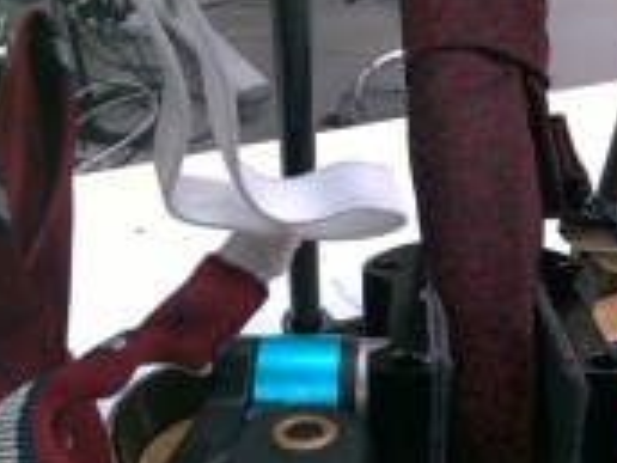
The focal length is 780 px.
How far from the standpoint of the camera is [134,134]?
4.842ft

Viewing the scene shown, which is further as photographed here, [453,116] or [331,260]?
[331,260]

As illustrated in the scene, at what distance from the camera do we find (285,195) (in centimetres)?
13.6

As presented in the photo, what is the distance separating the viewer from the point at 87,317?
25.8 centimetres

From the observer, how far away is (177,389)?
203 millimetres

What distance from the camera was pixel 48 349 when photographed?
0.111m

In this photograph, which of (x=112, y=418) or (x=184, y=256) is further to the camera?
(x=184, y=256)

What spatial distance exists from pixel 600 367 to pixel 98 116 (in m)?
1.534

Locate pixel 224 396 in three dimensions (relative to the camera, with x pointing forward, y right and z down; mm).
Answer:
(84, -9, 18)

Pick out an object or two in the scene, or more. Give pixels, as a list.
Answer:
- dark red tie [482,206]

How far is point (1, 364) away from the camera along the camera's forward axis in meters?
0.106

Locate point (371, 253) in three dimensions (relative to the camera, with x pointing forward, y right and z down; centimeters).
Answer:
(27.6, 2.3, 0.8)

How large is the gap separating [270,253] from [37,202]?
0.042 meters

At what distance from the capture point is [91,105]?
1.561 meters

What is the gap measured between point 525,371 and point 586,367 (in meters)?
0.011

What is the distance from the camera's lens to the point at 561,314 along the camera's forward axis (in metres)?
0.085

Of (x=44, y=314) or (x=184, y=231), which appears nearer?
(x=44, y=314)

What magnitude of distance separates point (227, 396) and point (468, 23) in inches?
1.87
